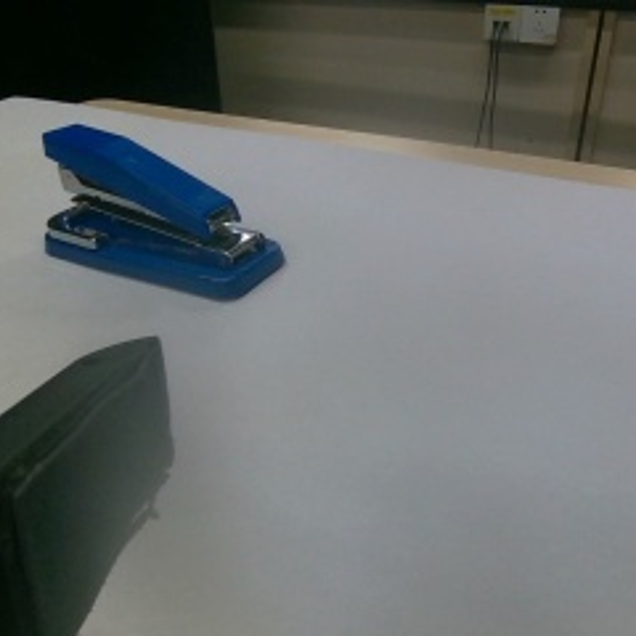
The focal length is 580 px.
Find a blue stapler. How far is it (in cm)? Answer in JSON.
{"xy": [149, 229], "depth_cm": 29.0}
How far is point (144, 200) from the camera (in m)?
0.28
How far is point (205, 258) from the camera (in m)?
0.28
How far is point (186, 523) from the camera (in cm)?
17.2
